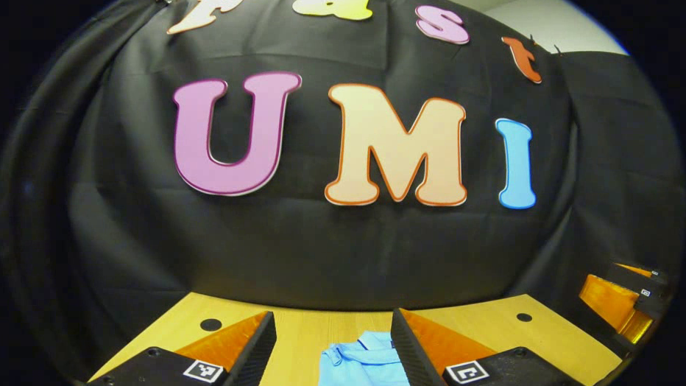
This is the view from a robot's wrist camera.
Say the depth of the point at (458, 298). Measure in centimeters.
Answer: It's about 52.9 centimeters away.
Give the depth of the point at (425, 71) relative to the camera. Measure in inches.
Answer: Roughly 19.3 inches.
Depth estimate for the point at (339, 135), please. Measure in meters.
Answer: Roughly 0.463 meters.
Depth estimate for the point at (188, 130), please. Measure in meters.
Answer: Depth: 0.424 meters.
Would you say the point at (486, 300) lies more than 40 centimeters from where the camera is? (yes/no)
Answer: Yes
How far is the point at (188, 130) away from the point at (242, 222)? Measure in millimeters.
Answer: I get 270 millimeters.
